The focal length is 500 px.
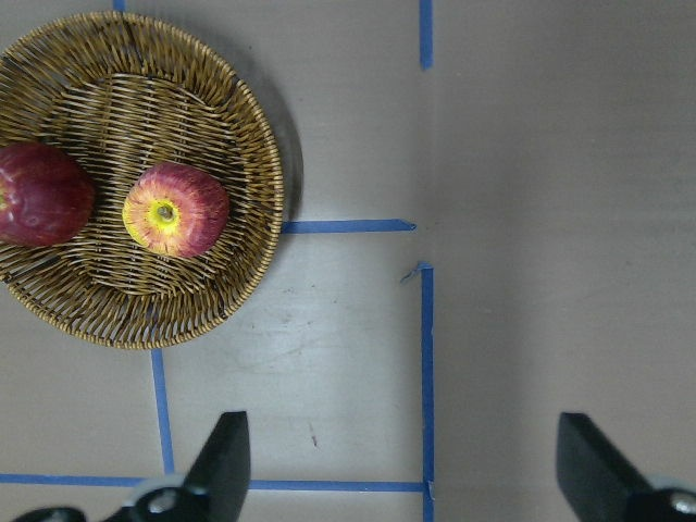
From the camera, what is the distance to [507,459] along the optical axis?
44.1cm

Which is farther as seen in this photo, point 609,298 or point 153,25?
point 609,298

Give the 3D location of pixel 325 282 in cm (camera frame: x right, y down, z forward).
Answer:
(-2.3, 1.8, 41.8)

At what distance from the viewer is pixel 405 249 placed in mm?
408

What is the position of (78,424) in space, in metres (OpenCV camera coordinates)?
(-0.252, 0.151, 0.461)

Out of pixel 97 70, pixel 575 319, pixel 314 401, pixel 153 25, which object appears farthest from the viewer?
pixel 314 401

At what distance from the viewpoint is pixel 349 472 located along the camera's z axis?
45.4cm

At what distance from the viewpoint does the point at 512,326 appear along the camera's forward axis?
41.5 cm

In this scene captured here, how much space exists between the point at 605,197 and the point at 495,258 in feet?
0.311

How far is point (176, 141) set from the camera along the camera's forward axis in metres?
0.393

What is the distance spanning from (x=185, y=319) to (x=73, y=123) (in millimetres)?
177

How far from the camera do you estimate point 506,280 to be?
0.408m

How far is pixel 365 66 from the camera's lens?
1.246 ft

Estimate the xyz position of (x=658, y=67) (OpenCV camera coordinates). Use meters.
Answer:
(0.224, -0.141, 0.368)

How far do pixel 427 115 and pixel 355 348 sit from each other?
199mm

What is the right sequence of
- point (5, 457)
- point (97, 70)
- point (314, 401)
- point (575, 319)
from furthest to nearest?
point (5, 457) → point (314, 401) → point (575, 319) → point (97, 70)

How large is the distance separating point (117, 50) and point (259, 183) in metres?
0.142

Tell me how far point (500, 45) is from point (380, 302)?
0.218 meters

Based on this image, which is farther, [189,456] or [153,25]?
[189,456]

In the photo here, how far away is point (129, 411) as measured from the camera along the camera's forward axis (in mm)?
455

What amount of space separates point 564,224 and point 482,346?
0.119 m

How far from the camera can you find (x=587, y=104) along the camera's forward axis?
37.5 cm

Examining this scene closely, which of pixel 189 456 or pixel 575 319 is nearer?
pixel 575 319
